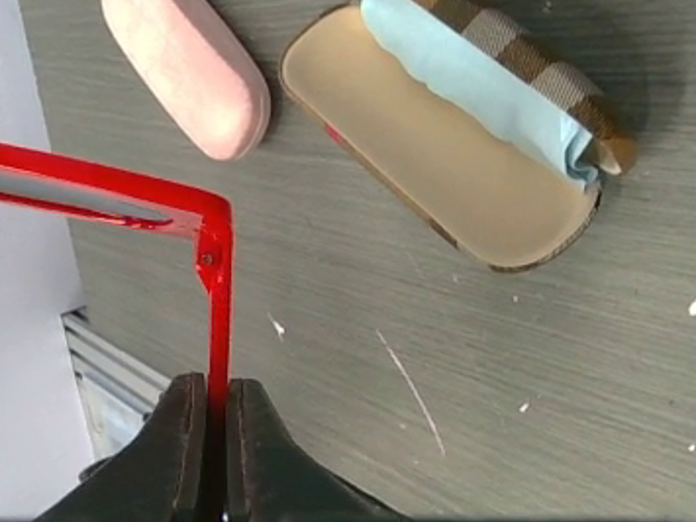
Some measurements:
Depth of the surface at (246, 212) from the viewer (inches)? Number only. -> 20.1
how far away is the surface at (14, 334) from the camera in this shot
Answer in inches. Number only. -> 30.9
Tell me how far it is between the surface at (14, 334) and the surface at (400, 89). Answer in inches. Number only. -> 23.3
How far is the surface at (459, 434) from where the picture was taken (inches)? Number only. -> 17.0
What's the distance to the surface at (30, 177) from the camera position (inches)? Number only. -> 4.6
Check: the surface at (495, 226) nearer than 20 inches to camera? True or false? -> true
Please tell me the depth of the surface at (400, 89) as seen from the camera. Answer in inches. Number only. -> 14.2
